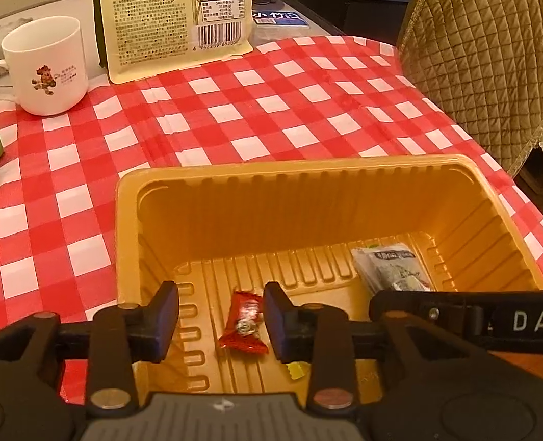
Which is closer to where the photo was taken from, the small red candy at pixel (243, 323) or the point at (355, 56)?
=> It looks like the small red candy at pixel (243, 323) is nearer.
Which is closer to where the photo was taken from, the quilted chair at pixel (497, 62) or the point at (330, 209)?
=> It looks like the point at (330, 209) is nearer.
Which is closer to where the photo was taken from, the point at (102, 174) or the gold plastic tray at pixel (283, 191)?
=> It looks like the gold plastic tray at pixel (283, 191) is nearer.
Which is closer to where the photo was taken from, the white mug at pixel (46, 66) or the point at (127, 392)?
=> It looks like the point at (127, 392) is nearer.
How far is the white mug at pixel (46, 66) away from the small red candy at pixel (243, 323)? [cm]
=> Straight line: 28.1 cm.
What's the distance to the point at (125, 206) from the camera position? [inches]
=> About 7.8 in.
